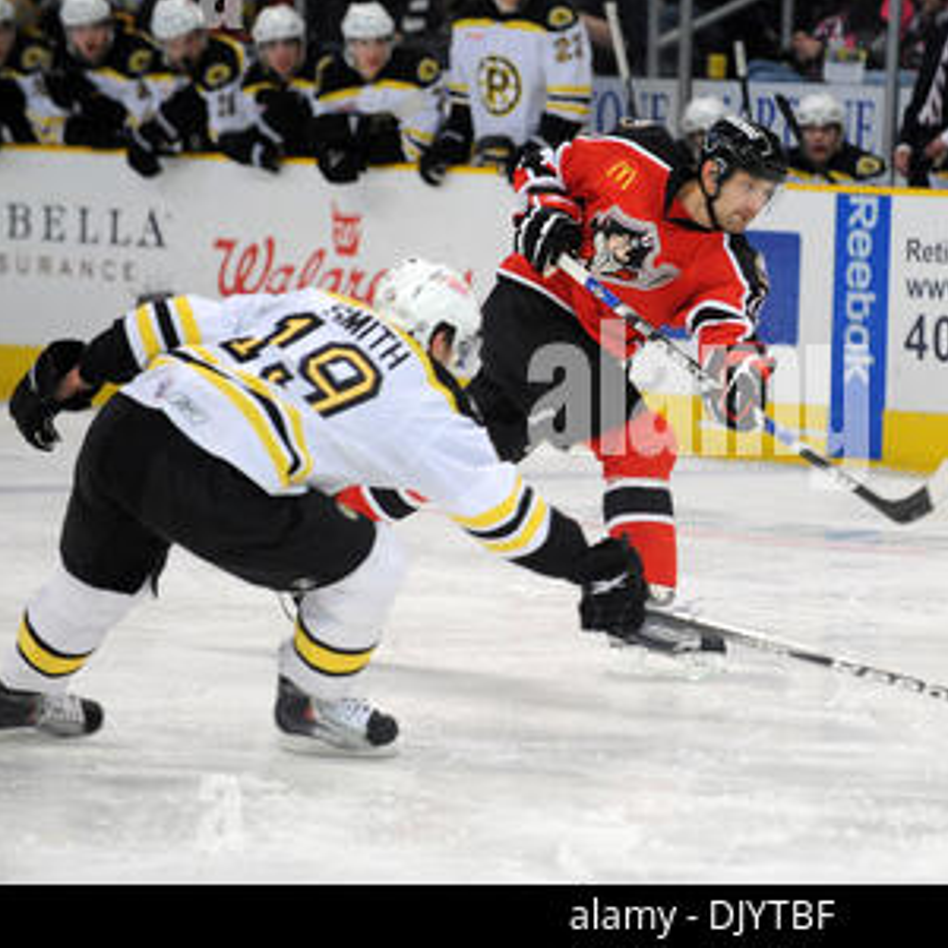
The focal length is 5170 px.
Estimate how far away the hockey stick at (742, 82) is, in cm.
1667.2
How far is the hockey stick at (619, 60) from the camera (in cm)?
1682.8
